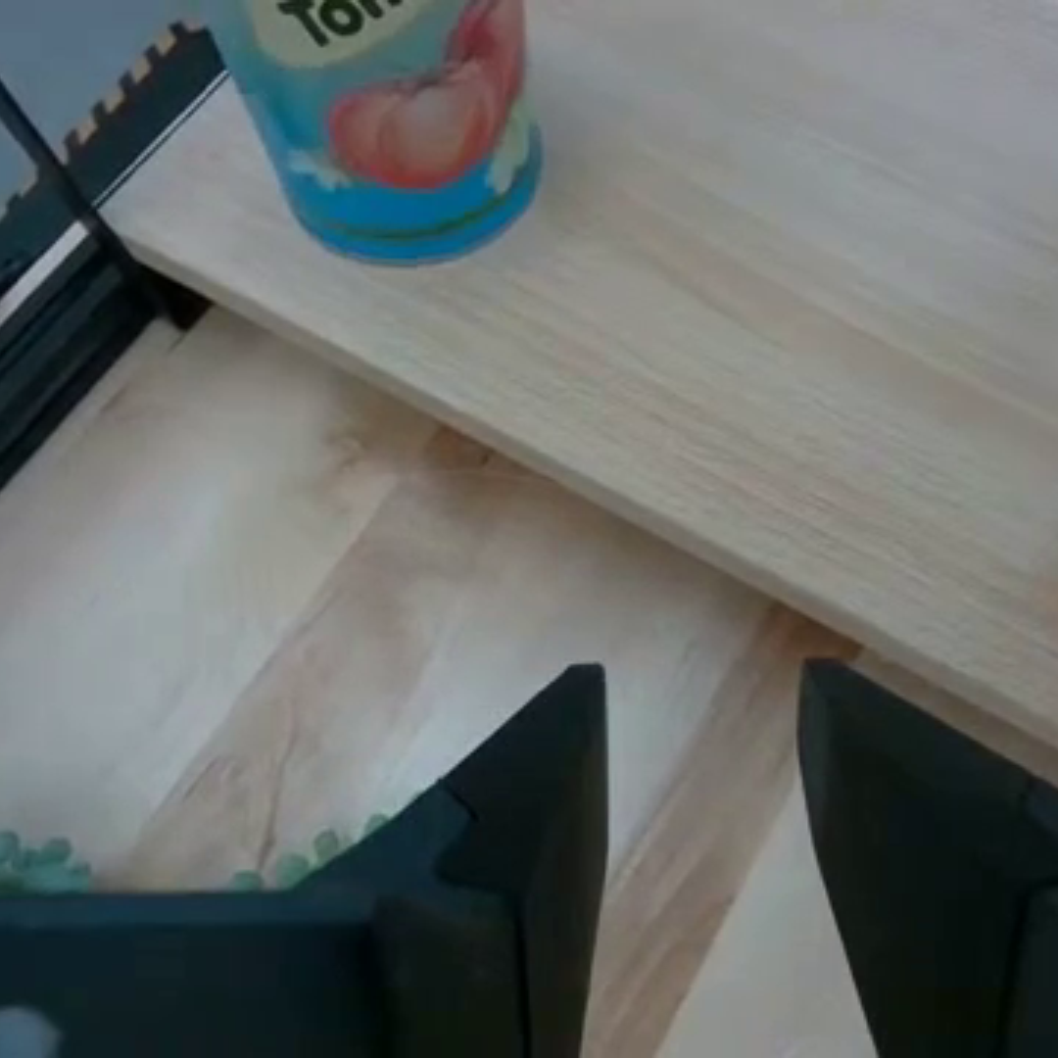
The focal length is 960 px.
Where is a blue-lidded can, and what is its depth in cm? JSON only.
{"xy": [380, 77], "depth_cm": 18.7}
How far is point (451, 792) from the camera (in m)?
0.073
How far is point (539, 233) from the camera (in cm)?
24.1
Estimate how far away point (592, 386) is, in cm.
22.5
